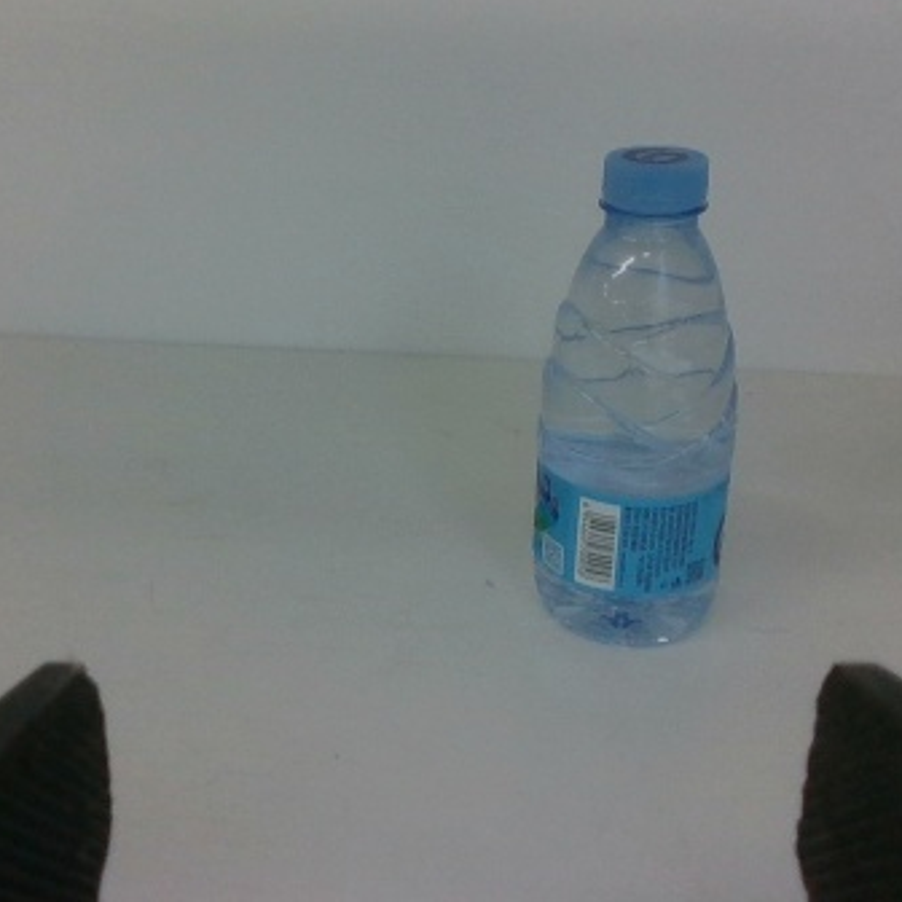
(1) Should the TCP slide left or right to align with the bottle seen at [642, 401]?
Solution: right
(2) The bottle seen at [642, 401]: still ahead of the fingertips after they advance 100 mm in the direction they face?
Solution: yes
